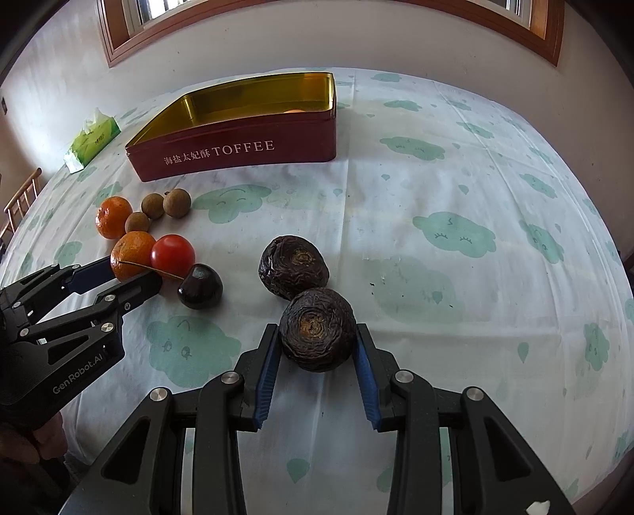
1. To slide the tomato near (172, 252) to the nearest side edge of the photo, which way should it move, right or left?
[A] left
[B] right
A
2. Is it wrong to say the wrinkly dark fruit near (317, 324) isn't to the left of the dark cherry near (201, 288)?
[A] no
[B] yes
A
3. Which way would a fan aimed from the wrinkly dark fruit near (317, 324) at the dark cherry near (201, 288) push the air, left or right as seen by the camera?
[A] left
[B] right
A
